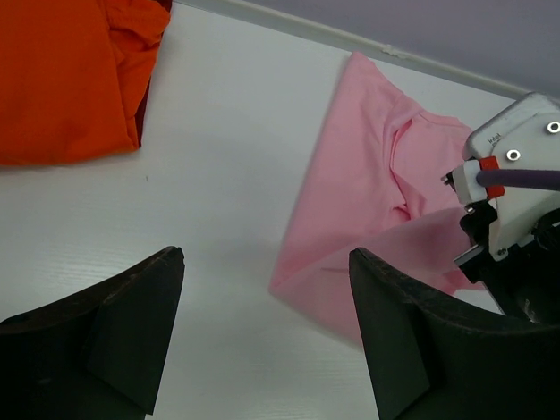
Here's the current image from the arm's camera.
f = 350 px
Input: What's the range from the camera to the spot at column 55, row 83?
A: 46 cm
B: 32 cm
Output: B
Input: Now determine: the spot at column 494, row 29 or the spot at column 29, row 101, which is farther from the camera?
A: the spot at column 494, row 29
B: the spot at column 29, row 101
Output: A
Input: Depth estimate for the spot at column 57, row 96, please.
A: 14 cm
B: 9 cm
C: 21 cm
D: 33 cm
Output: D
Input: The spot at column 207, row 219 — depth?
A: 22 cm
B: 38 cm
Output: B
Input: Looking at this photo, what's the depth of the spot at column 88, row 205?
A: 12 cm
B: 35 cm
C: 17 cm
D: 25 cm
Output: B
Input: Calculate the distance from the spot at column 207, row 219 to the spot at column 55, row 83.
A: 29 cm
B: 19 cm
Output: B
Input: Say how far the spot at column 88, row 205 is from the spot at column 494, row 29.
A: 120 cm
B: 59 cm
C: 244 cm
Output: B
